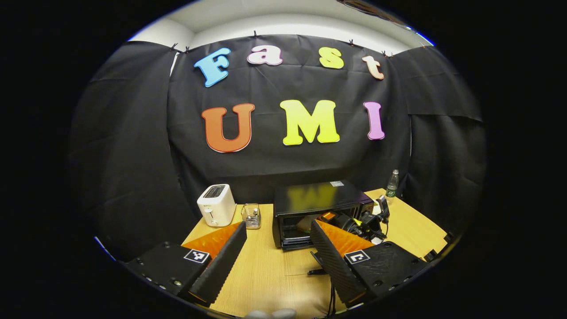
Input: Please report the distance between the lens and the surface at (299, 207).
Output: 39.1 cm
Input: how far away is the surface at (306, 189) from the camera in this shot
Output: 50.9 cm
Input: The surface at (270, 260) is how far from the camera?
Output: 35.2 cm
